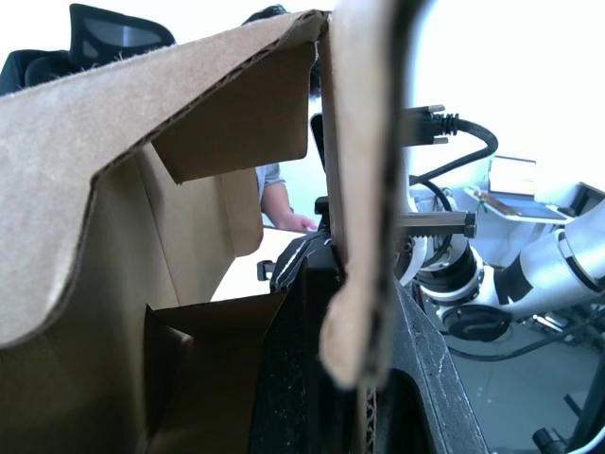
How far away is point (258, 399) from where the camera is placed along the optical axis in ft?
0.190

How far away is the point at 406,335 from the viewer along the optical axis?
0.067m

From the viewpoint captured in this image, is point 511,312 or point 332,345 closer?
point 332,345

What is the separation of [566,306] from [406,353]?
35.1 centimetres

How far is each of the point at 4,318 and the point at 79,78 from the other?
0.042m

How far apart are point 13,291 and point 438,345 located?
0.073 m

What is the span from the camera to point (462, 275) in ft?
1.071

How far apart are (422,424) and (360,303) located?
0.069ft

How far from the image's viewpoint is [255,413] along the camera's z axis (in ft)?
0.184

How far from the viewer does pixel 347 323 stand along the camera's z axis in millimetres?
66

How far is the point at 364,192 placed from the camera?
2.75 inches

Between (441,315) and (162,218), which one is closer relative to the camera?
(162,218)

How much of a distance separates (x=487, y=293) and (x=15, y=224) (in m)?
0.370

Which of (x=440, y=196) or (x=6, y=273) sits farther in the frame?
(x=440, y=196)

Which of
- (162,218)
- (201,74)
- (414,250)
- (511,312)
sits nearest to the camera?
(201,74)

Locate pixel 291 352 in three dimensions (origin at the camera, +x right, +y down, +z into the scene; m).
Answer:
(-0.002, 0.022, 0.065)

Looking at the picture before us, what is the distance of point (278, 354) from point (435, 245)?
262 mm

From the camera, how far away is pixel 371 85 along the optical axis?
66 mm

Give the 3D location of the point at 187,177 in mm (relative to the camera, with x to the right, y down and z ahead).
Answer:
(-49, -20, 156)

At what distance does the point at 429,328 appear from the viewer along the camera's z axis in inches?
2.88

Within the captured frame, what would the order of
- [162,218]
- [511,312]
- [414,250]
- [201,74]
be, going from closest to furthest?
[201,74], [162,218], [414,250], [511,312]

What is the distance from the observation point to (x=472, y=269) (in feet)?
1.075

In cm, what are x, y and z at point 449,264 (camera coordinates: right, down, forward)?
(12.5, 3.4, 31.8)
